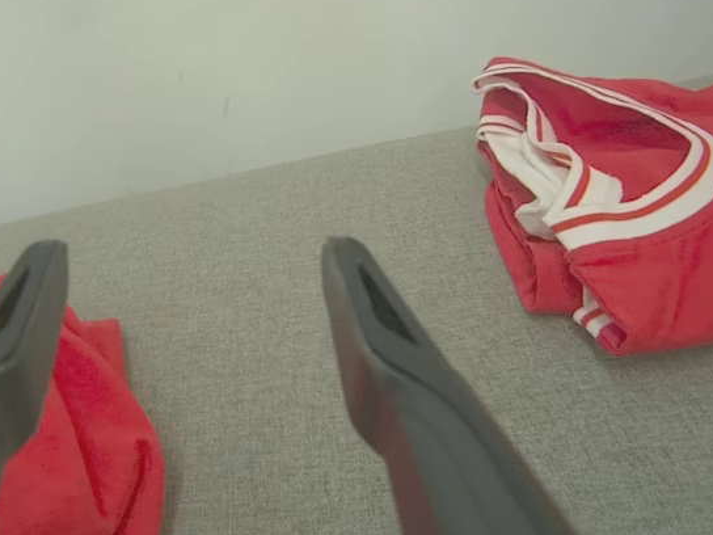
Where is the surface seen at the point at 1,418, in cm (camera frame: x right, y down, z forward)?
(-4.2, 1.9, 7.4)

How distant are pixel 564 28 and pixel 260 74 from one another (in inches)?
9.31

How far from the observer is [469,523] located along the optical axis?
0.234 feet

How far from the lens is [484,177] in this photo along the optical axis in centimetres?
34.6

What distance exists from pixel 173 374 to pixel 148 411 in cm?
1.9

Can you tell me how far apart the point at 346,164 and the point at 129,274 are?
0.147 metres

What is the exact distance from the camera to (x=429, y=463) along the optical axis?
0.254ft

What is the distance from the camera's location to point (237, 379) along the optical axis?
24.8 centimetres

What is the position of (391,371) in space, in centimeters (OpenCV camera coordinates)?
(0.4, 1.3, 8.7)

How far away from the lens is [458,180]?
1.141 ft

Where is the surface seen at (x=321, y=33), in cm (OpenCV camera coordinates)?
(-2.6, -18.6, 50.4)

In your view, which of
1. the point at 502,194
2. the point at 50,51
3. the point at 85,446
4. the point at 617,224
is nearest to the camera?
the point at 85,446

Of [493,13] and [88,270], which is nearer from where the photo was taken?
[88,270]

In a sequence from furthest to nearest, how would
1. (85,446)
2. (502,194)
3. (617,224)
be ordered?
(502,194)
(617,224)
(85,446)

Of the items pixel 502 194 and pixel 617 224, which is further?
pixel 502 194

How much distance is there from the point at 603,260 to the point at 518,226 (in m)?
0.060

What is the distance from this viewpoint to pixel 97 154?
0.544 m

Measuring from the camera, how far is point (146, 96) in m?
0.519

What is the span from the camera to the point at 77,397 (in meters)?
0.208

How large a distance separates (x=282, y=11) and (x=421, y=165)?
0.688 ft

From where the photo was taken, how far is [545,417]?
0.731ft

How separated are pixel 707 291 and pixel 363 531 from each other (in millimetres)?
128

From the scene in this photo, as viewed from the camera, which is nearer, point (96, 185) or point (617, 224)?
point (617, 224)
